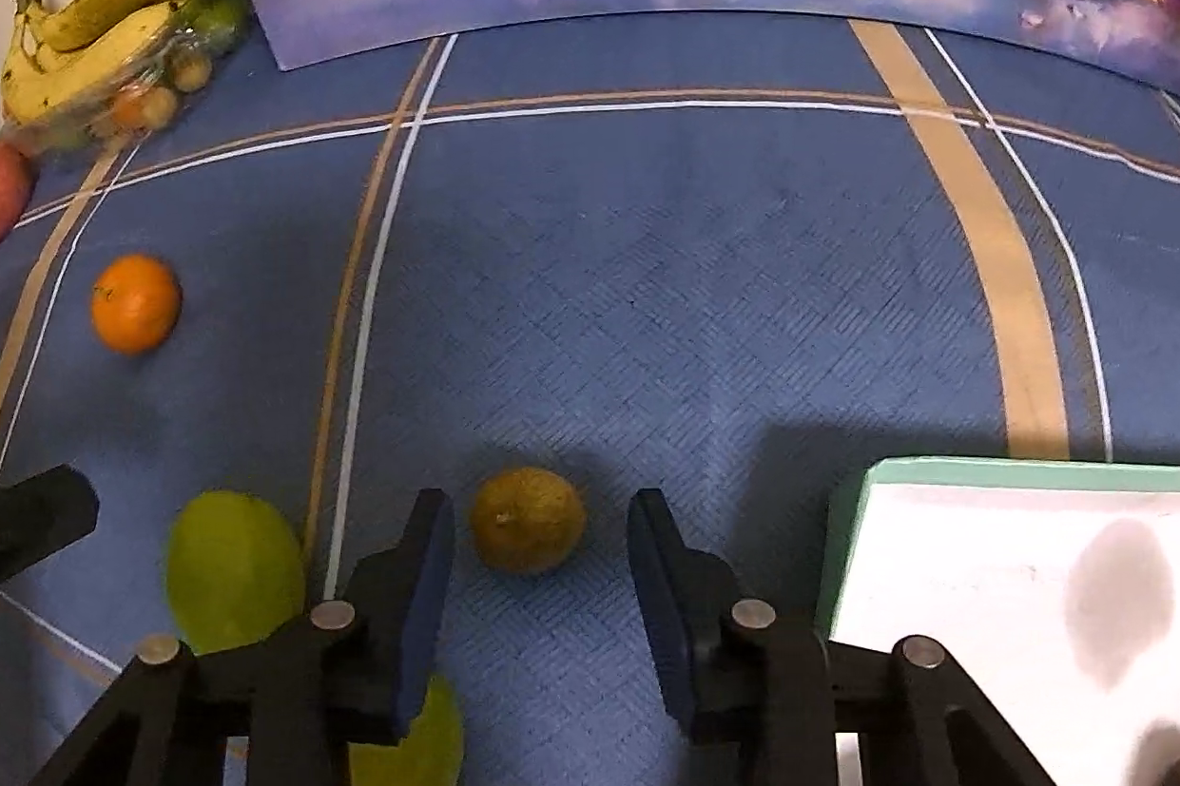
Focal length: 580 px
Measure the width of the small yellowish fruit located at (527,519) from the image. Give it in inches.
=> 1.1 inches
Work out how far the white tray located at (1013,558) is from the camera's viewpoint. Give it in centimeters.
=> 11.0 centimeters
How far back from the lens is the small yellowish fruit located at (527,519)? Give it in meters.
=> 0.126 meters
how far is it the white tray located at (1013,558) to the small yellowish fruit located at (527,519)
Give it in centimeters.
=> 13.2 centimeters
